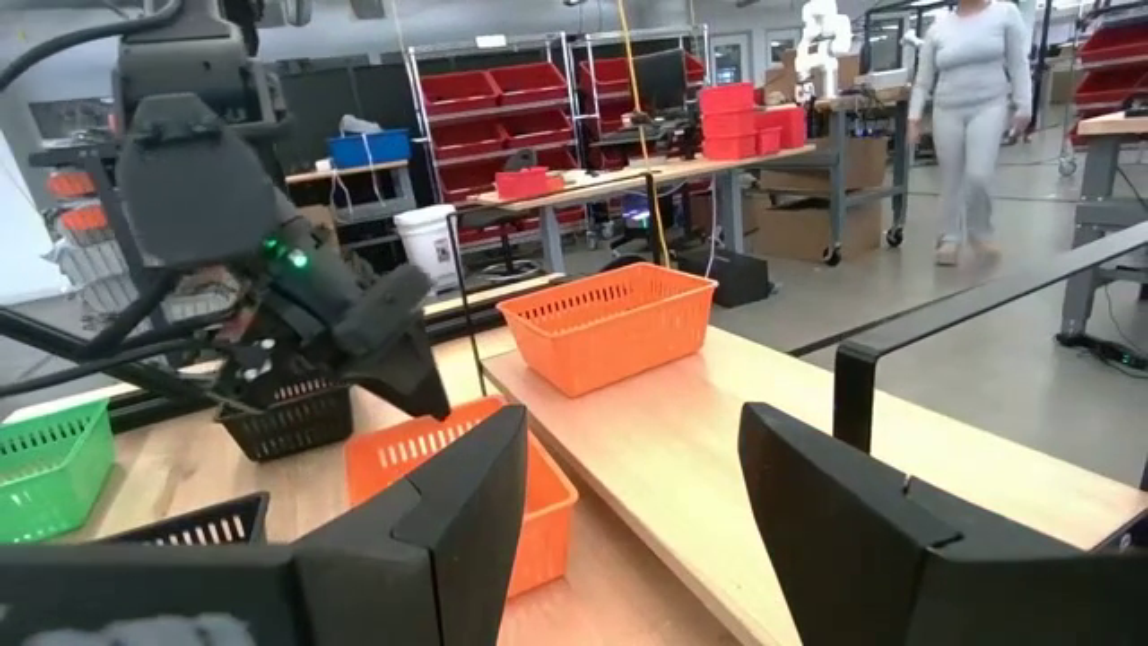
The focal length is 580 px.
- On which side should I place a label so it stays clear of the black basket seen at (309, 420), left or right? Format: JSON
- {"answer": "right"}
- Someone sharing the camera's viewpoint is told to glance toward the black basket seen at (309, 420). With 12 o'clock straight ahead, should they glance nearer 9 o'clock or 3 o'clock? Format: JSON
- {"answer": "9 o'clock"}
